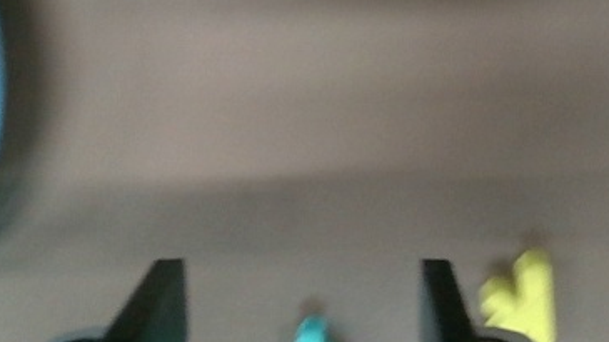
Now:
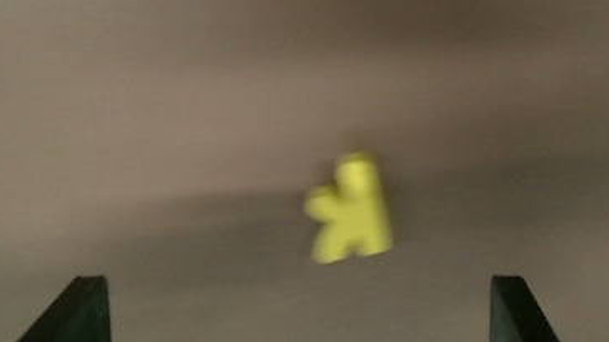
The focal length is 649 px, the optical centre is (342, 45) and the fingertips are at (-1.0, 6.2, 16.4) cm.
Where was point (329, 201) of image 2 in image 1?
[504, 296]
